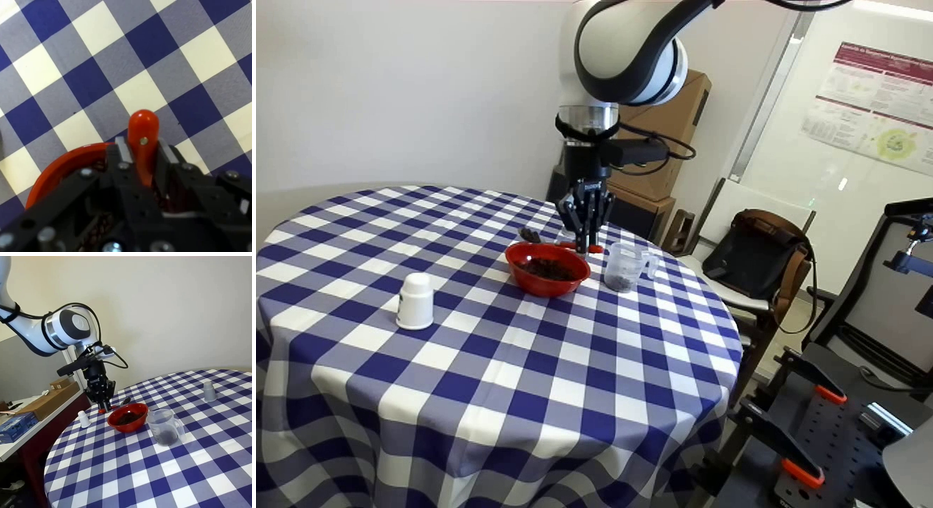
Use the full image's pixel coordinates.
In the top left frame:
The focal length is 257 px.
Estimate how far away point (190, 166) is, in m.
0.131
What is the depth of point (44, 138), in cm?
29.3
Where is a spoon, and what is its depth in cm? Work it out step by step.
Pixel: (143, 127)
Endpoints: (130, 146), (157, 149)
Size in pixels = sqrt((157 - 130)^2 + (149 - 146)^2) = 27 px
Actual size ≈ 1.6 cm
Distance = focal length * actual size / size in pixels = 257 * 1.6 / 27 = 15.2 cm
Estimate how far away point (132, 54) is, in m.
0.274
